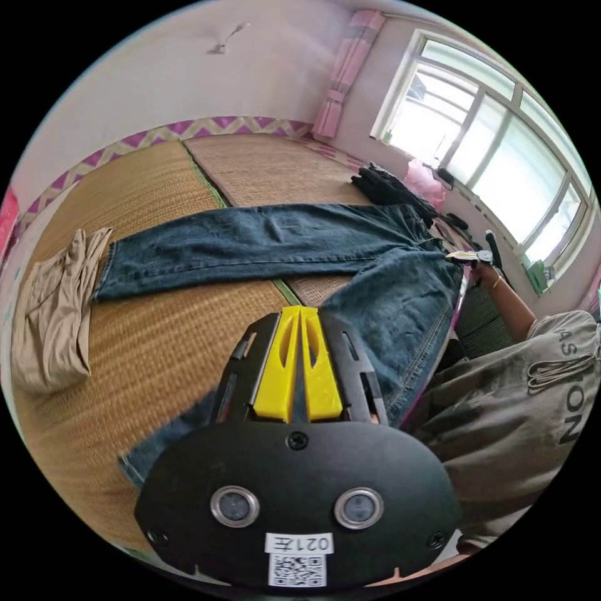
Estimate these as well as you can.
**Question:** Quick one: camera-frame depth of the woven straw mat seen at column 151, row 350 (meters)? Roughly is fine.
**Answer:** It's roughly 0.28 m from the lens.

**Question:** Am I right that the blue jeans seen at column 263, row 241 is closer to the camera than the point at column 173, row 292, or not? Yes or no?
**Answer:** No.

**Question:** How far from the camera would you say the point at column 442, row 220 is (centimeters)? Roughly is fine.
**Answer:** That's 161 cm.

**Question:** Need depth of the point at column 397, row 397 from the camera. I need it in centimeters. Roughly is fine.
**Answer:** Estimated at 36 cm.

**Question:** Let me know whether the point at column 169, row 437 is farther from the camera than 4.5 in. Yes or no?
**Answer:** Yes.

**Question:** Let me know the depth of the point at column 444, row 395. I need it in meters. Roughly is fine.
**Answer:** 0.51 m from the camera.

